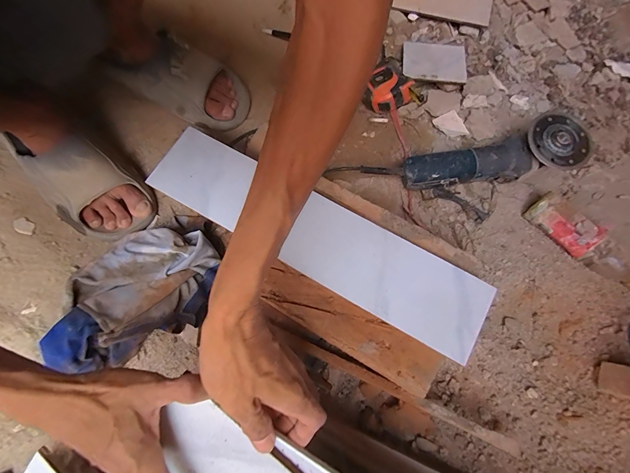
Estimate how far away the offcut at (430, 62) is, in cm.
56.9
